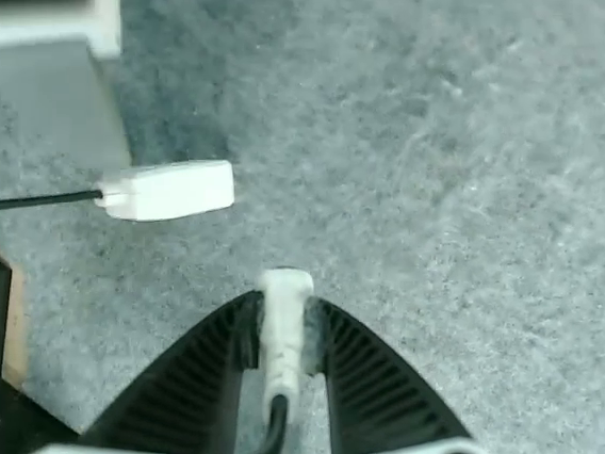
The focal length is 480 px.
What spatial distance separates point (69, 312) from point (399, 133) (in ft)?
0.601

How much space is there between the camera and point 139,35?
21.8 centimetres

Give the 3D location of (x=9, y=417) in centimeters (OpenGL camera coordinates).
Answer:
(-14.4, -9.3, -24.2)

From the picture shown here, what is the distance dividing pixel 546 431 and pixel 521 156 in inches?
5.86

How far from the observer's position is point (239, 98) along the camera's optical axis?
0.223 metres

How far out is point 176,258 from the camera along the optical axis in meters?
0.238

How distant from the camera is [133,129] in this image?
0.226 meters

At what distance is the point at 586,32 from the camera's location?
0.217 metres

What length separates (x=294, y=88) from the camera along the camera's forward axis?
0.727ft

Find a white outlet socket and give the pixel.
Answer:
(168, 191)

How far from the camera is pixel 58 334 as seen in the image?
0.245m

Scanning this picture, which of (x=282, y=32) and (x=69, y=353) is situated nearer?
(x=282, y=32)

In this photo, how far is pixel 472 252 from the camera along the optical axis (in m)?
0.236

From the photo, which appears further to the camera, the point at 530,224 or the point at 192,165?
the point at 530,224

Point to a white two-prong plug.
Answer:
(284, 321)

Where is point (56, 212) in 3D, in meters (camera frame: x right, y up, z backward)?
(-0.116, 0.007, -0.234)

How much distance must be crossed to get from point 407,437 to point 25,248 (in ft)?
0.714

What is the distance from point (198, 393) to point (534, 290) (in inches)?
7.87
